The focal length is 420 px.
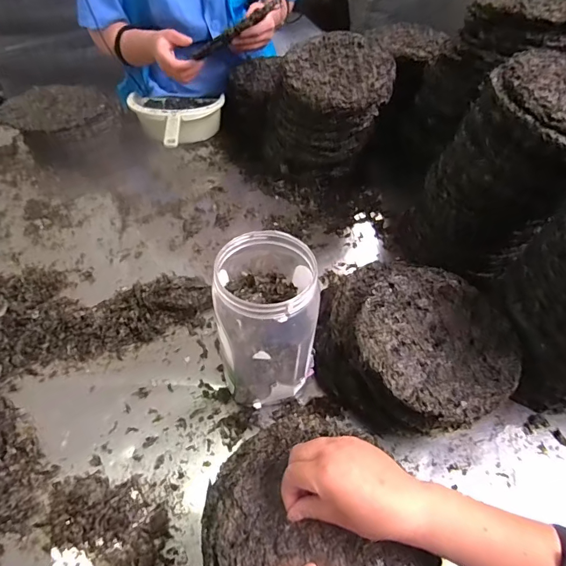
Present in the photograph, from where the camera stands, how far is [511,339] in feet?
1.740

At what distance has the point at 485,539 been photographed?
1.076ft

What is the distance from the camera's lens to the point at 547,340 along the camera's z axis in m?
0.500

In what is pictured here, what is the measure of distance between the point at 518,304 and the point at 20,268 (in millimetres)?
754

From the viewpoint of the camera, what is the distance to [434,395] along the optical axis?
47.7 cm

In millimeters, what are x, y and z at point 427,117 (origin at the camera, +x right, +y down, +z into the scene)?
(264, -303, 774)

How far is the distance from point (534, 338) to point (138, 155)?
80.9 centimetres

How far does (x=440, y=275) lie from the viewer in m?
0.574

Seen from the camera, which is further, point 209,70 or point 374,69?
point 209,70

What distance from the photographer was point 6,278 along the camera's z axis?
684 mm

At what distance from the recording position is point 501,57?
0.624 m

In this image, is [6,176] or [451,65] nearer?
[451,65]

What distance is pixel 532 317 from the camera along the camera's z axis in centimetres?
50.5

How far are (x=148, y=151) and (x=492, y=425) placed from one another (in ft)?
2.691

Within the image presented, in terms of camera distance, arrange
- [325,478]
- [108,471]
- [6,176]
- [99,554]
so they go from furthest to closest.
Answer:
[6,176]
[108,471]
[99,554]
[325,478]

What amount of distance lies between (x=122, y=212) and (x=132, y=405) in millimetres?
403

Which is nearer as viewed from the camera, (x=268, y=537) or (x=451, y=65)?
(x=268, y=537)

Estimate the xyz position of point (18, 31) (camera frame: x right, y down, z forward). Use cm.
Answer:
(-111.9, -106.4, 178.9)

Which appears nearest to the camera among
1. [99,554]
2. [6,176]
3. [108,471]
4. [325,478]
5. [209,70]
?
[325,478]

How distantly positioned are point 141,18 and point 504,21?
0.768 m

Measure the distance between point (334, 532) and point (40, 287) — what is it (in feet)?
1.855

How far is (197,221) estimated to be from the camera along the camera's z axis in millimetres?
793

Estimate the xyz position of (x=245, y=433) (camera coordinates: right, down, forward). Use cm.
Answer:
(-4.9, 19.4, 54.3)
